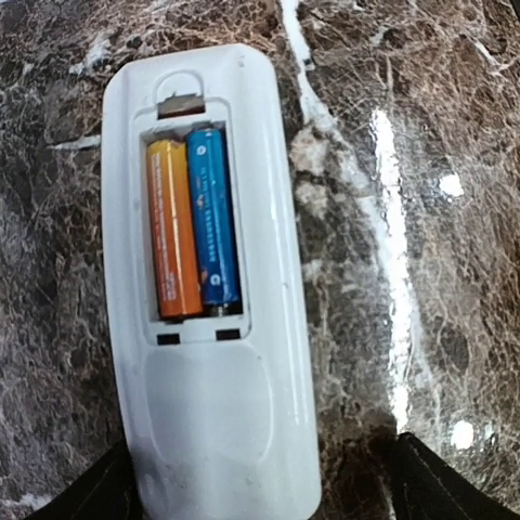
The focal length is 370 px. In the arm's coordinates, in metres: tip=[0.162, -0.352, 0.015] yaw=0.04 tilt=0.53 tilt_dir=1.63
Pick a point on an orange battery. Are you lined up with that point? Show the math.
Orange battery: pixel (177, 278)
Where the gripper would land: (267, 458)
Offset right in the image ≈ -0.020 m
Offset up in the image ≈ 0.050 m
Image right, in the arm's axes = (cos(yaw), sin(yaw)) = (cos(0.04), sin(0.04)) = (0.999, 0.040)
Image up, in the arm's axes = (-sin(yaw), cos(yaw)) = (-0.040, 0.999)
Move = offset right × image right + offset up × image up = -0.020 × (0.999, 0.040) + 0.050 × (-0.040, 0.999) = (-0.022, 0.049) m
Target = tip + move = (0.162, -0.352) + (-0.022, 0.049) = (0.140, -0.303) m
Length of the move = √((-0.022)² + 0.049²) = 0.054 m
Lined up (within 0.02 m)? 0.054 ≥ 0.02, so no
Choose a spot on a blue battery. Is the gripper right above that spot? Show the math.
Blue battery: pixel (208, 172)
Where the gripper would land: (267, 458)
Offset right in the image ≈ -0.013 m
Offset up in the image ≈ 0.074 m
Image right, in the arm's axes = (cos(yaw), sin(yaw)) = (cos(0.04), sin(0.04)) = (0.999, 0.040)
Image up, in the arm's axes = (-sin(yaw), cos(yaw)) = (-0.040, 0.999)
Move = offset right × image right + offset up × image up = -0.013 × (0.999, 0.040) + 0.074 × (-0.040, 0.999) = (-0.016, 0.073) m
Target = tip + move = (0.162, -0.352) + (-0.016, 0.073) = (0.146, -0.279) m
Length of the move = √((-0.016)² + 0.073²) = 0.075 m
Lined up (within 0.02 m)? 0.075 ≥ 0.02, so no
